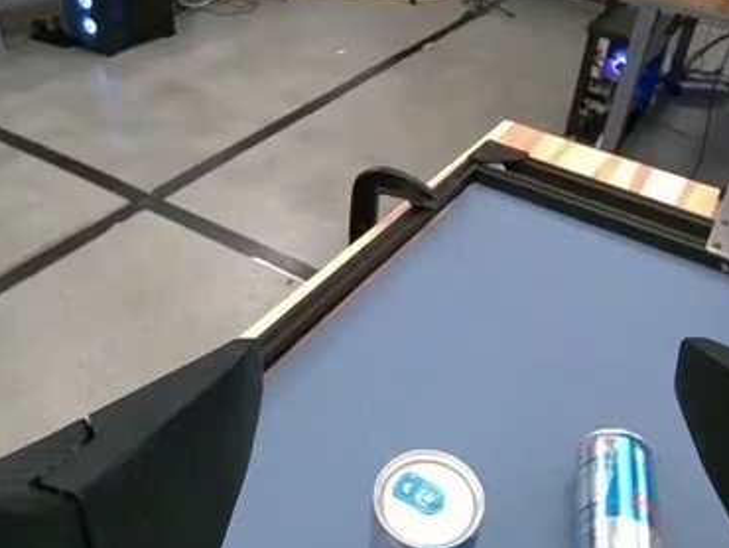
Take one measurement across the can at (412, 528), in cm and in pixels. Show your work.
Real span ≈ 4.7 cm
Edge pixels: (372, 525), (477, 533)
Apparent span = √((477 − 372)² + (533 − 525)²) = 105 px
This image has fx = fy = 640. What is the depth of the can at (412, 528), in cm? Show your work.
Depth = focal length × real span ÷ apparent span = 640 × 4.7 ÷ 105 = 28.6 cm
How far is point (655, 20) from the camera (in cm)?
189.7
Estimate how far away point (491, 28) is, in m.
4.103
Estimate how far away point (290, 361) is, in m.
0.536
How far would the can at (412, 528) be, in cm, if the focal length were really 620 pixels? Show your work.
Depth = focal length × real span ÷ apparent span = 620 × 4.7 ÷ 105 = 27.8 cm
